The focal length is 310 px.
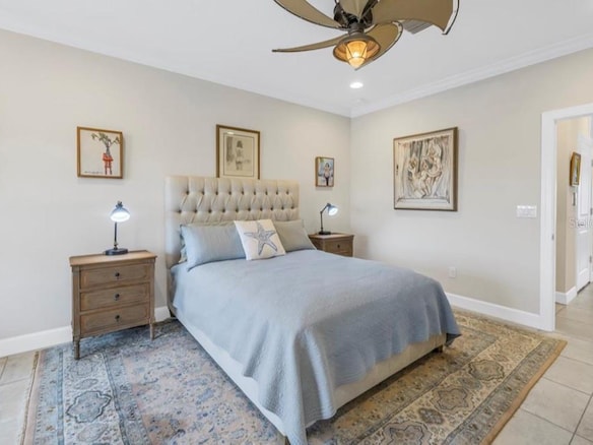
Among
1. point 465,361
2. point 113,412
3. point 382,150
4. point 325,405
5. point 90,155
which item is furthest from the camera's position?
point 382,150

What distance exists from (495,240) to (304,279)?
7.62 ft

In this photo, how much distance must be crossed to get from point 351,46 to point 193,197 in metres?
2.17

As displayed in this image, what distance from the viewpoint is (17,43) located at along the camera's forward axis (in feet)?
8.25

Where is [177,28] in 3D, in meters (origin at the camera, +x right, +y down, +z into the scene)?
(-0.97, -1.58, 2.54)

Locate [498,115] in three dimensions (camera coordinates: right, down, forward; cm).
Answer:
(211, -112, 321)

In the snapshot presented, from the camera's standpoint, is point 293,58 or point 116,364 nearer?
point 116,364

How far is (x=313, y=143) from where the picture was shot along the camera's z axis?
4.45 m

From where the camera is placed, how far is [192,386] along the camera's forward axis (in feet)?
6.94

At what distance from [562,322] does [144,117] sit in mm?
4671

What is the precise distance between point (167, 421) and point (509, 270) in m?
3.33

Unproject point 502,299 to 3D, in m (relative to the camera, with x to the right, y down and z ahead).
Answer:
(2.18, 0.81, 3.26)

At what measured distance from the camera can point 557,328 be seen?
2973mm

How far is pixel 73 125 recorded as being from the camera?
2.74 meters

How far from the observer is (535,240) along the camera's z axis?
9.82 ft

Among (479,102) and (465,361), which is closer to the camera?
(465,361)

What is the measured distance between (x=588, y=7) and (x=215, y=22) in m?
2.74

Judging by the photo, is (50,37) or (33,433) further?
(50,37)

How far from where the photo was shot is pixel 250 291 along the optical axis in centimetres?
205

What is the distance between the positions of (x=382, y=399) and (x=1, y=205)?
318 centimetres

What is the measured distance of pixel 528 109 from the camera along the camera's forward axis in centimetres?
300

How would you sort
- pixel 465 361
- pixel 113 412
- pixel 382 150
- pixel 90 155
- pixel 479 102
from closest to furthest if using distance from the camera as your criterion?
1. pixel 113 412
2. pixel 465 361
3. pixel 90 155
4. pixel 479 102
5. pixel 382 150

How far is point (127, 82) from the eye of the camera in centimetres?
298
